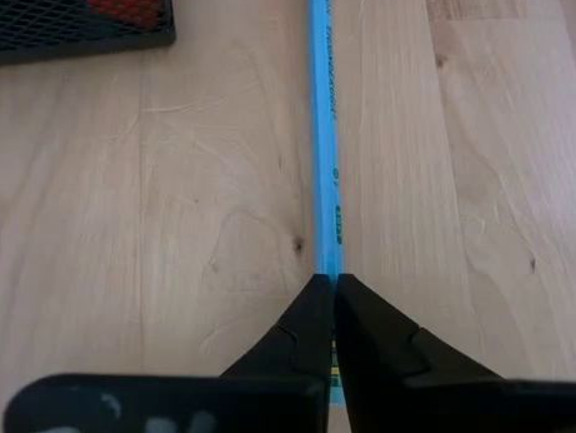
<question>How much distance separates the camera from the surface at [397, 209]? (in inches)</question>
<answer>4.7 inches</answer>
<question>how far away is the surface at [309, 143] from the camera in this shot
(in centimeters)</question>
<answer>12.1 centimeters</answer>
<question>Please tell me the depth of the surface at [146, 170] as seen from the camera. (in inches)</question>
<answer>4.6 inches</answer>
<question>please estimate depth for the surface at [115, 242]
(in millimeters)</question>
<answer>111 millimeters</answer>
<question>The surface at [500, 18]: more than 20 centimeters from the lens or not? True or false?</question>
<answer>False</answer>
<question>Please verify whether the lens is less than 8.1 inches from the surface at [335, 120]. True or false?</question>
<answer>True</answer>
